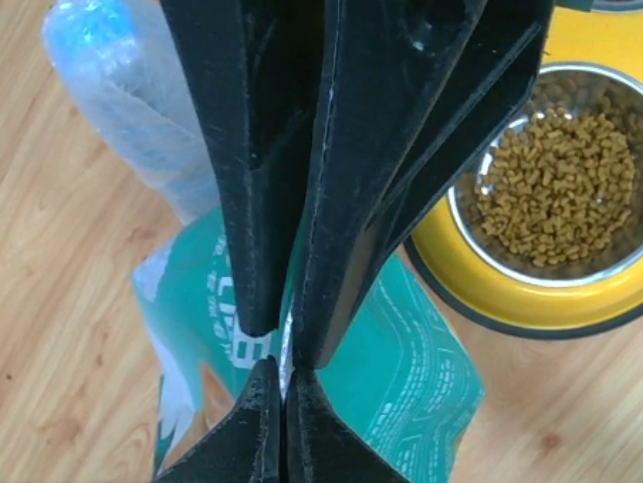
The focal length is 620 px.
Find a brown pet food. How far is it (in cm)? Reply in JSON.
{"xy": [557, 182], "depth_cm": 40.0}
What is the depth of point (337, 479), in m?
0.08
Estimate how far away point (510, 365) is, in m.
0.44
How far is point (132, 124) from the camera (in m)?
0.31
